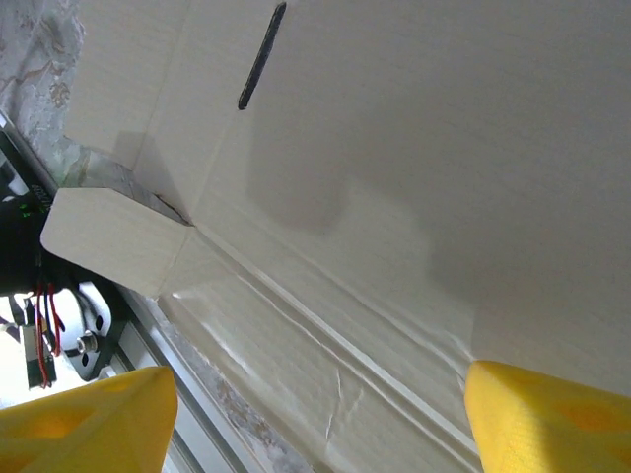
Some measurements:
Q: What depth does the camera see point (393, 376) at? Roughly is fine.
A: 134 millimetres
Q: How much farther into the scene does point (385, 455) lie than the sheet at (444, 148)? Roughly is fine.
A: 24 millimetres
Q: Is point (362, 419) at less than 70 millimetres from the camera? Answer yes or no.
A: no
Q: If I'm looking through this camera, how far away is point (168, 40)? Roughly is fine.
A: 179 millimetres
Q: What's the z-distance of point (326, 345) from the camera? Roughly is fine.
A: 149 millimetres
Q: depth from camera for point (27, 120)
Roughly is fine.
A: 268 millimetres
